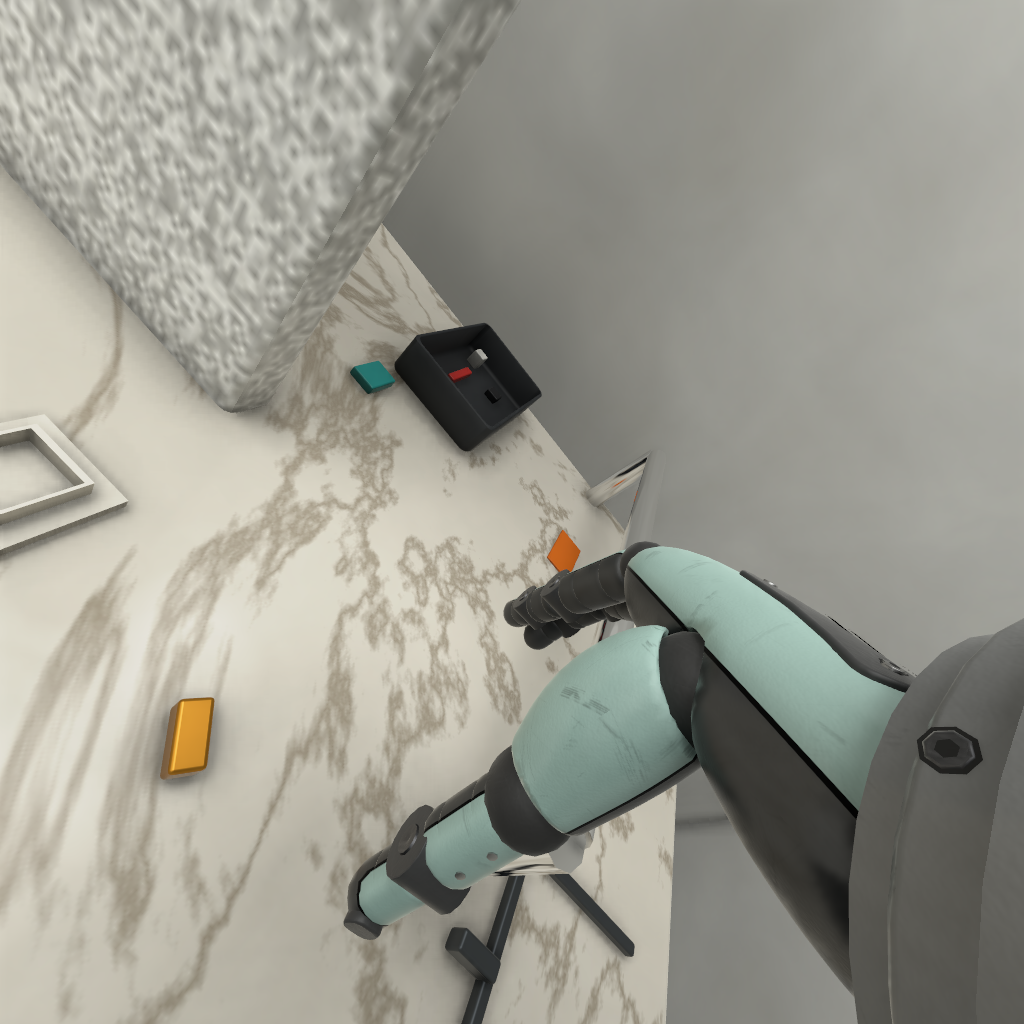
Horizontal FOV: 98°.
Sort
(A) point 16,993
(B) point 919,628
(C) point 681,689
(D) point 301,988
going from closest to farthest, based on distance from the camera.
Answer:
(C) point 681,689
(A) point 16,993
(D) point 301,988
(B) point 919,628

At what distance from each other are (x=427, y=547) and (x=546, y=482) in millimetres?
245

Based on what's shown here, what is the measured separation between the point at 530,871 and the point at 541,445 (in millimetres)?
494

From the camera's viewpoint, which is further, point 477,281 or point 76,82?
point 477,281

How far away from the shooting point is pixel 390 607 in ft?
1.020

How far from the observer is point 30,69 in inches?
9.16

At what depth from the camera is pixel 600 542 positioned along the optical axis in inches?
23.41

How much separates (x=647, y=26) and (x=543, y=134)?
168mm

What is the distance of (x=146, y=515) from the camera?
0.232m

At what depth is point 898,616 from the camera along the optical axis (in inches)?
30.46

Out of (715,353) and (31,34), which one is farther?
(715,353)

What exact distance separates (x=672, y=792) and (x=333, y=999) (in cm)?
34.7

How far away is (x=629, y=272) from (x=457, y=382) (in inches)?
14.77

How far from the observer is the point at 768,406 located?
0.704 m

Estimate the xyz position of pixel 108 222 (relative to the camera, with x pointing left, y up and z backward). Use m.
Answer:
(0.238, 0.171, -0.259)

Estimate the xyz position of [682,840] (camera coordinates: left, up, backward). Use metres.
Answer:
(-0.461, -0.888, -1.184)

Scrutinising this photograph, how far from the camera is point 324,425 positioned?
13.80 inches

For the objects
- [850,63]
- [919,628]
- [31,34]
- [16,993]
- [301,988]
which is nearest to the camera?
[16,993]

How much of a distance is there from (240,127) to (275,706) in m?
0.285

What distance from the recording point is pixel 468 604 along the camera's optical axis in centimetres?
36.6

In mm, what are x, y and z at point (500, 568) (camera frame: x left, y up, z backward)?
(11, -54, -418)

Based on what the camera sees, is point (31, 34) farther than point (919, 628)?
No

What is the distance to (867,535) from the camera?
735mm
